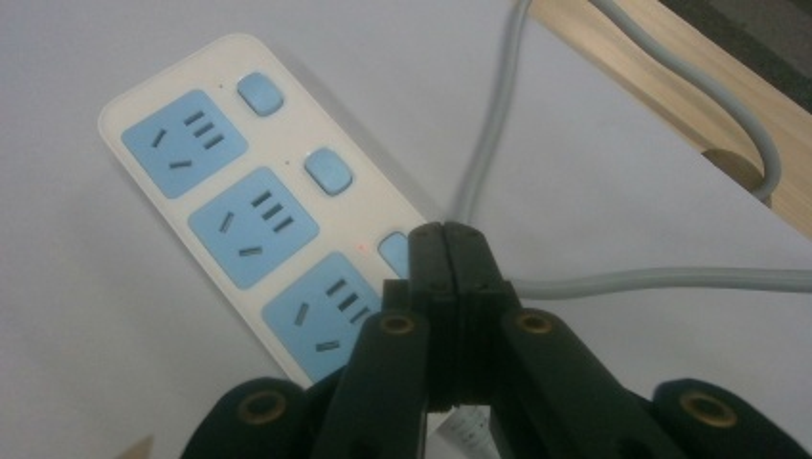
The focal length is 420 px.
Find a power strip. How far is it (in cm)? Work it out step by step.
Location: (286, 213)
Edges: (195, 258), (347, 138)
Size in the image = √((347 − 195)² + (258 − 138)²) = 194 px
Physical size ≈ 7.0 cm
Distance from the camera = focal length × physical size ÷ size in the image = 420 × 7.0 ÷ 194 = 15.2 cm
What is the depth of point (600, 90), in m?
0.220
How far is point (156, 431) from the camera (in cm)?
15.1
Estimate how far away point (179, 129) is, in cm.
15.5
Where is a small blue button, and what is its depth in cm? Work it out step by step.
Location: (257, 90)
Edges: (249, 102), (273, 83)
Size in the image = √((273 − 249)² + (102 − 83)²) = 31 px
Physical size ≈ 1.2 cm
Distance from the camera = focal length × physical size ÷ size in the image = 420 × 1.2 ÷ 31 = 16.3 cm
